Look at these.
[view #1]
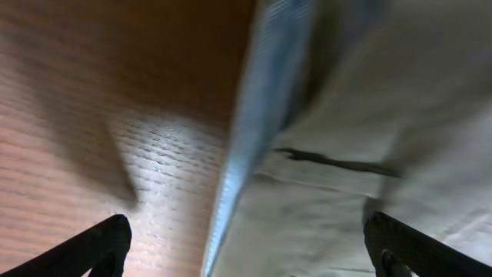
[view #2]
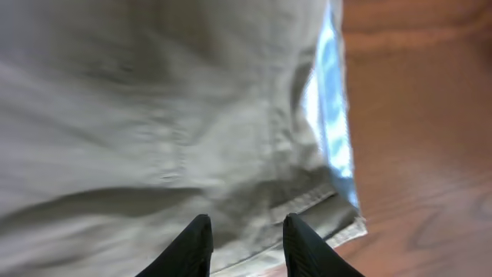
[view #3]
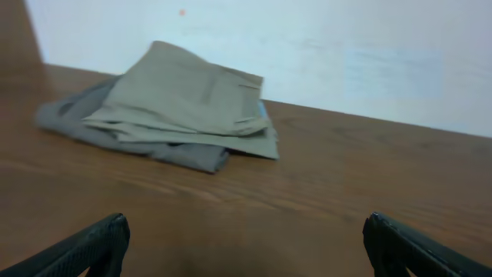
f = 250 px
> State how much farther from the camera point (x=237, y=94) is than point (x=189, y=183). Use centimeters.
18.4
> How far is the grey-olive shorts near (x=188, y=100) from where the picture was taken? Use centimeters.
46.5
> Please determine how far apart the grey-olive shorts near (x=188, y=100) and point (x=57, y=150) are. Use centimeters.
21.6
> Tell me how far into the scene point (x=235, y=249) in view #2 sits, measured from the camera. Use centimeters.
21.5
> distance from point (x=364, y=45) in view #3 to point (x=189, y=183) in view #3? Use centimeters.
45.3
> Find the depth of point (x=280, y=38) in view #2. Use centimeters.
18.4
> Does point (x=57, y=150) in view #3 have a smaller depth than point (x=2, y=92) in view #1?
No.
